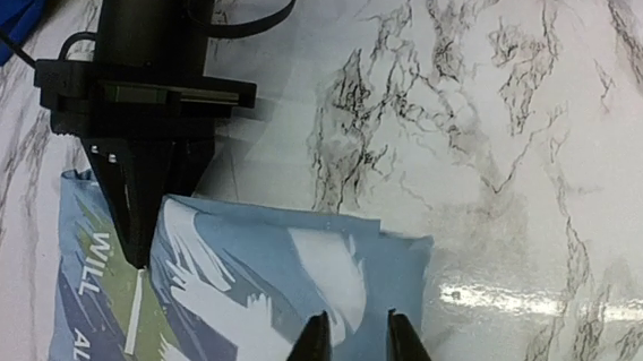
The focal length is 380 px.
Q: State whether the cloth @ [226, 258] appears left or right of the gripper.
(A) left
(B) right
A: A
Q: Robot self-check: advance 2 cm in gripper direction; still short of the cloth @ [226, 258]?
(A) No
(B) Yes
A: B
